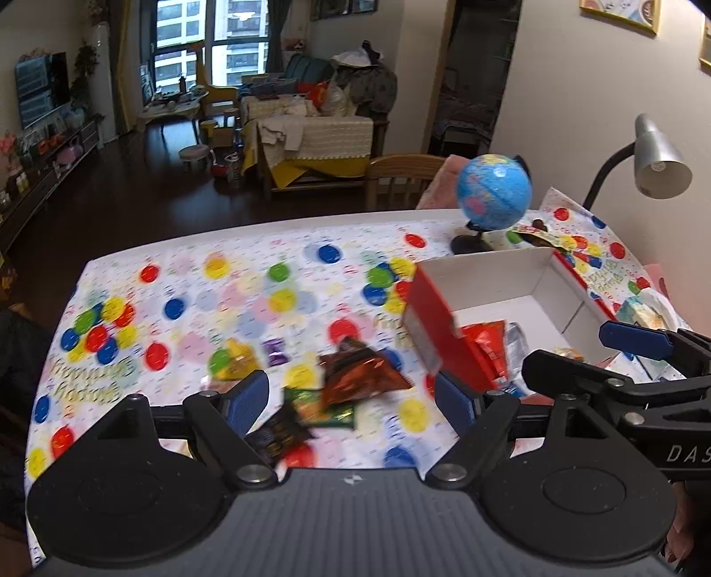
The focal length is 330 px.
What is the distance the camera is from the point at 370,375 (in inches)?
14.10

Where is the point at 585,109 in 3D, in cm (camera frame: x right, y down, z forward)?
(75.1, -59.8, 74.4)

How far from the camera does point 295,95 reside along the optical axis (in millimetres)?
2271

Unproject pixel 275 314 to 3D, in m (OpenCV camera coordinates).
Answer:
(-0.112, 0.027, 0.476)

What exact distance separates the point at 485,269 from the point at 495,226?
0.119 metres

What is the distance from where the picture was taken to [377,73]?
1.781 m

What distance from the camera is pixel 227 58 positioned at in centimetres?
355.7

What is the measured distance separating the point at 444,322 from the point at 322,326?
178 millimetres

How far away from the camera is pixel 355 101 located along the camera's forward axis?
6.193ft

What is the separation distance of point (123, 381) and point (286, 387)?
22.8 centimetres

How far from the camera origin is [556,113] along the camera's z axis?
863mm

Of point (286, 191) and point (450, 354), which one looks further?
point (286, 191)

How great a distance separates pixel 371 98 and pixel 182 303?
6.294 ft

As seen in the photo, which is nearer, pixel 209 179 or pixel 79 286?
pixel 79 286

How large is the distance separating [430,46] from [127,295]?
7.351 feet

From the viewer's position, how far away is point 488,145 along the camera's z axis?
2.943 m

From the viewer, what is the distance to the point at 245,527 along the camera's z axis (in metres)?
0.044

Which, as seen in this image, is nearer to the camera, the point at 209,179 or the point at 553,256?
the point at 553,256

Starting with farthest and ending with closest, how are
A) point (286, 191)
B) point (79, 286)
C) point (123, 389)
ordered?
point (286, 191)
point (79, 286)
point (123, 389)

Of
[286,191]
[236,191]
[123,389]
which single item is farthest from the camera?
[236,191]

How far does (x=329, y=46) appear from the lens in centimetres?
276.0

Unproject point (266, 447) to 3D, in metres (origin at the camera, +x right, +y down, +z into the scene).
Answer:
(-0.088, 0.156, 0.310)

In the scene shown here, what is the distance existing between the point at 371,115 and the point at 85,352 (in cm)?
210.1
